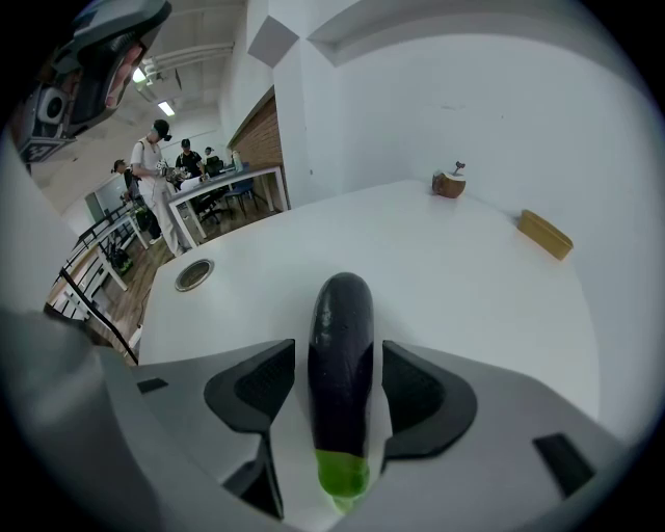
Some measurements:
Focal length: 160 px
distance from the spot at pixel (387, 159) to the white table at (468, 271) ... 0.661 m
depth excess of the white table at (468, 271) over the dark purple eggplant at (341, 353) ... 0.080 m
camera range to the spot at pixel (204, 168) ... 3.135 m
est. distance the spot at pixel (387, 136) to the dark purple eggplant at (341, 353) ... 0.798 m
